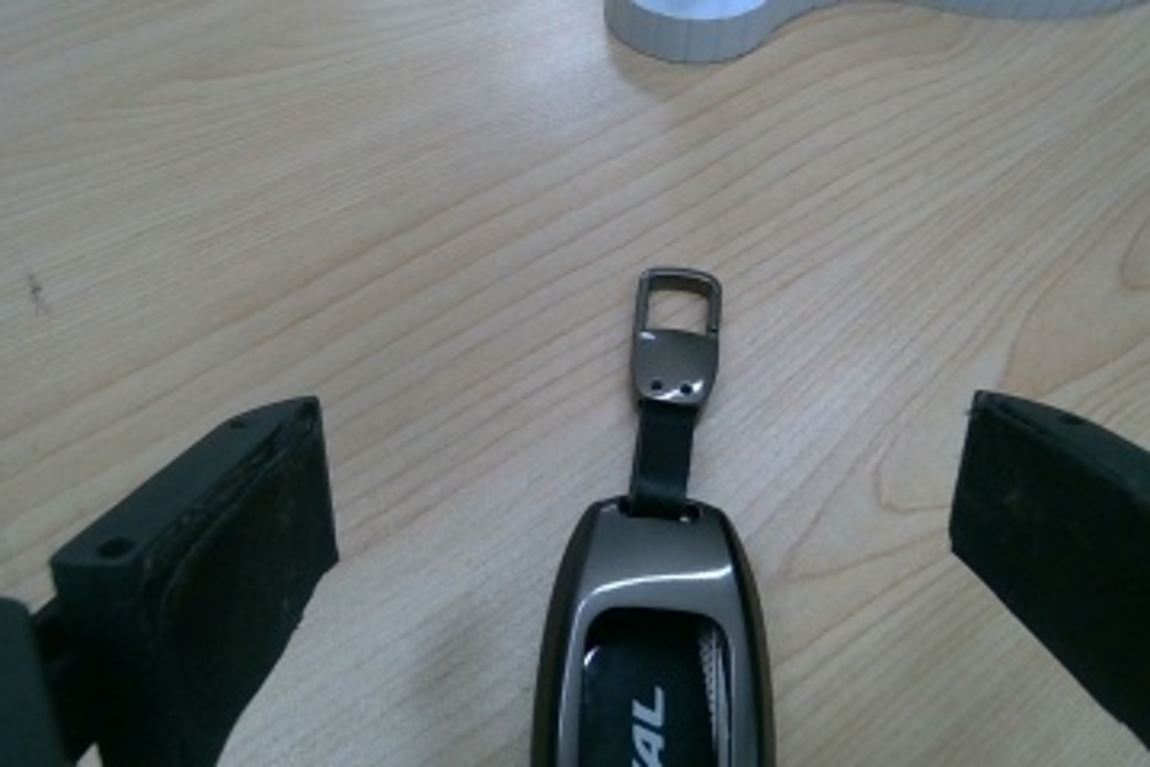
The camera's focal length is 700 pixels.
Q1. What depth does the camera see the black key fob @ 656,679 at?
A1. Roughly 4.9 in from the viewpoint.

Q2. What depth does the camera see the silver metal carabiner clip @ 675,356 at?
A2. Roughly 6.4 in from the viewpoint.

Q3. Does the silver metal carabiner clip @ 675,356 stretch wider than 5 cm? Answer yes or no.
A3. no

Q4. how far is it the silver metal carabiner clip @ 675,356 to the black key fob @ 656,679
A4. Straight line: 2.8 in.

